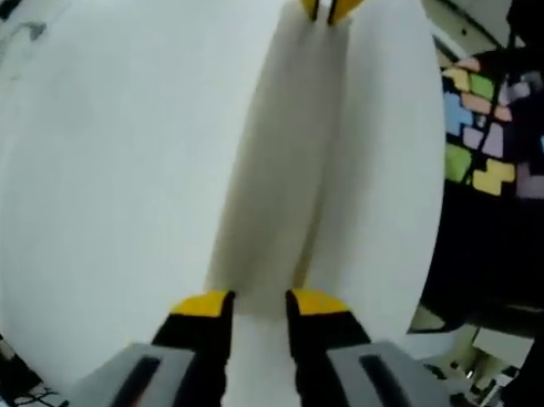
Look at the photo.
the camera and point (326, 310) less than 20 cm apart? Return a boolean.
true
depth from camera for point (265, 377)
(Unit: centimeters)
14.8 cm
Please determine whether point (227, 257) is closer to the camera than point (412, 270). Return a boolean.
true
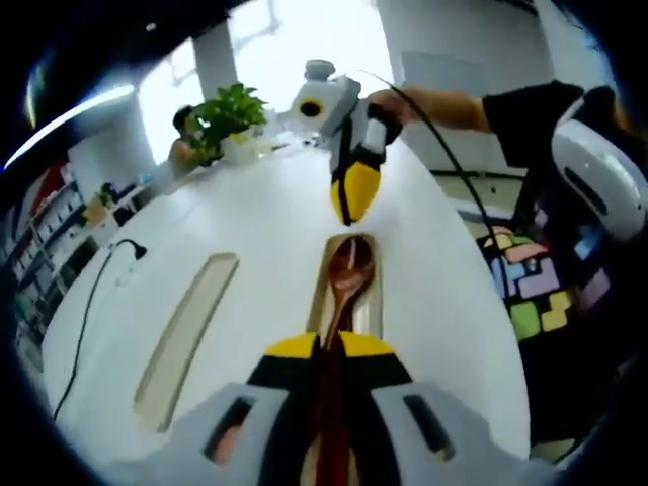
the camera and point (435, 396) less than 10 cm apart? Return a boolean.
true
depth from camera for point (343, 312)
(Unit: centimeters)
16.1 cm
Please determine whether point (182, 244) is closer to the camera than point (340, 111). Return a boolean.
false
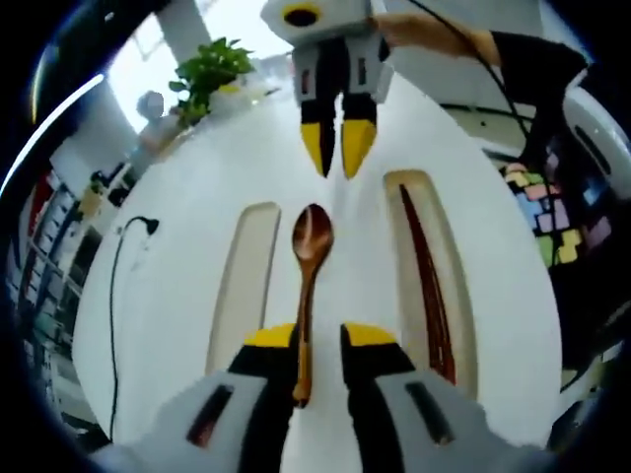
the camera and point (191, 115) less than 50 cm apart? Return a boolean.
false
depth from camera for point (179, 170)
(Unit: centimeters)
47.1 cm
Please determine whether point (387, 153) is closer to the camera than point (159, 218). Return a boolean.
true
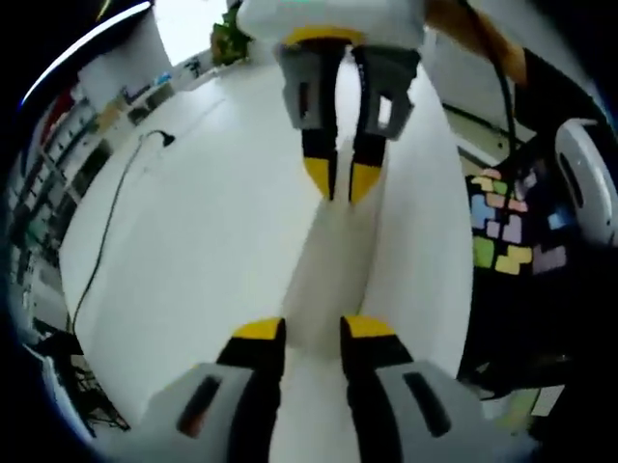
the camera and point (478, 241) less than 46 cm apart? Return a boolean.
true
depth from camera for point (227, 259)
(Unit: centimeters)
19.8 cm
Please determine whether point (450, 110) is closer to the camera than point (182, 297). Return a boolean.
false
